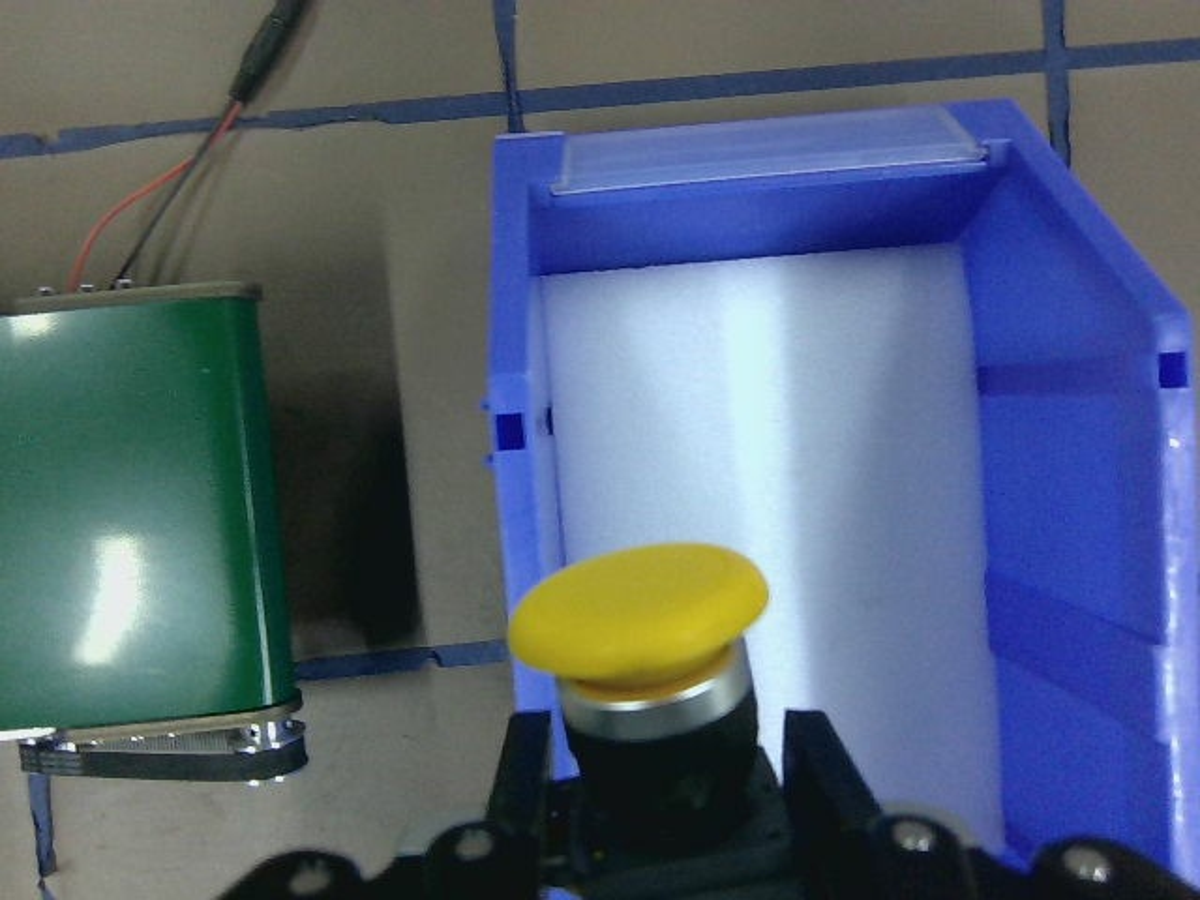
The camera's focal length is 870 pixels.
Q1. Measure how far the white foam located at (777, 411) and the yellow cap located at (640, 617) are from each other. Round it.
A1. About 9 in, straight-line.

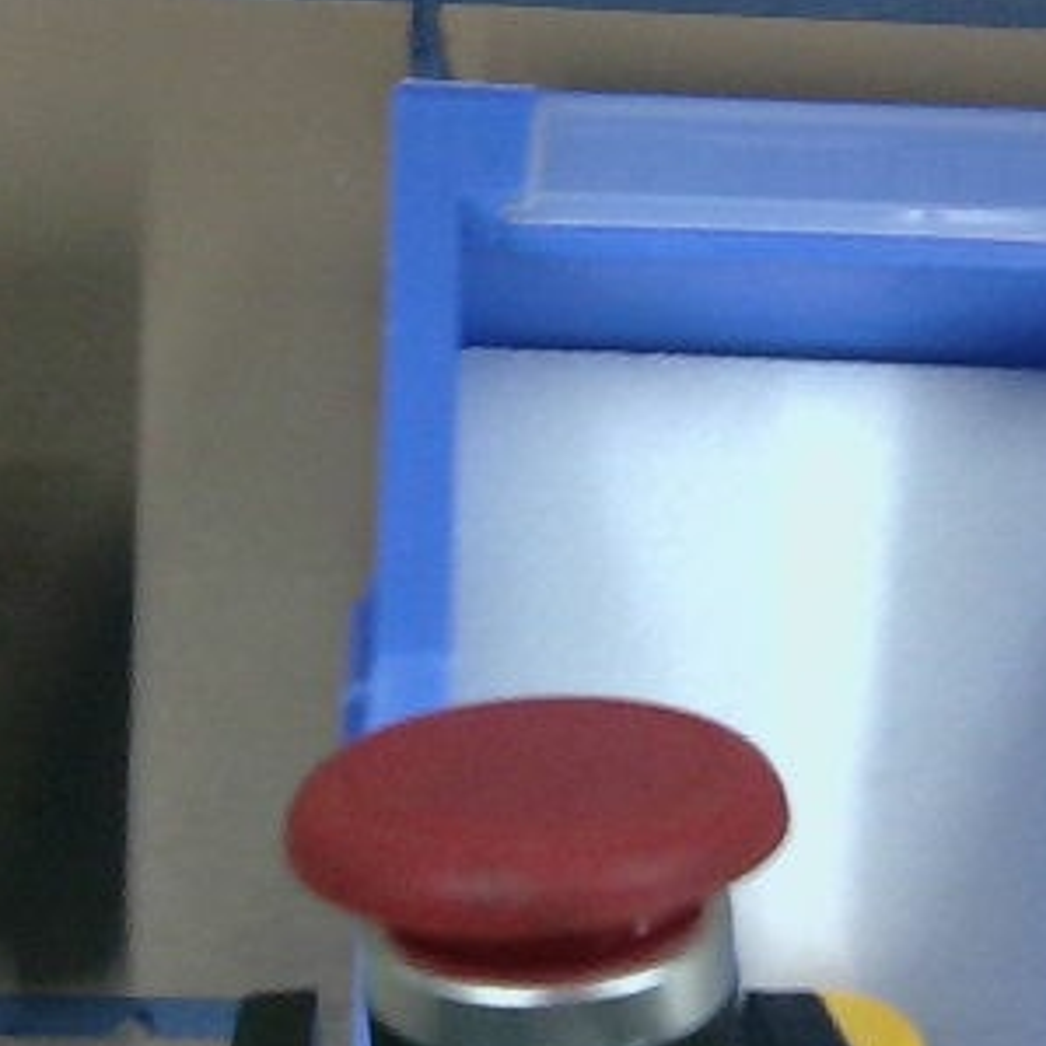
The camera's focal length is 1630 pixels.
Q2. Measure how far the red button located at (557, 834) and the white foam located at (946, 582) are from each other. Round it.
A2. About 10 in, straight-line.

